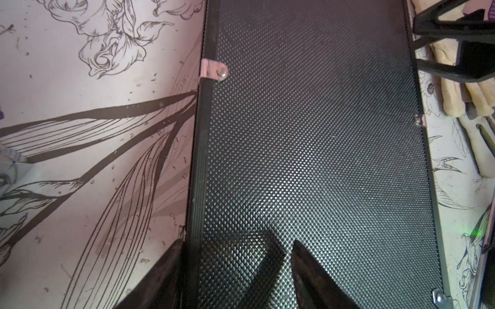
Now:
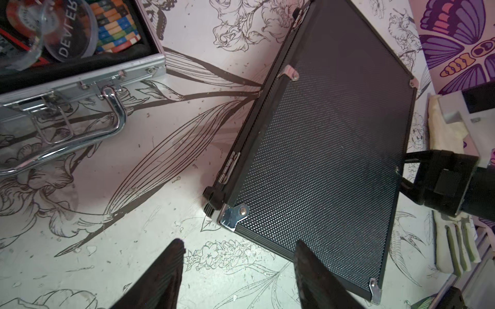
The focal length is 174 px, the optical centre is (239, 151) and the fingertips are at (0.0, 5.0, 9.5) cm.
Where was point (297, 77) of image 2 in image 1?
[224, 70]
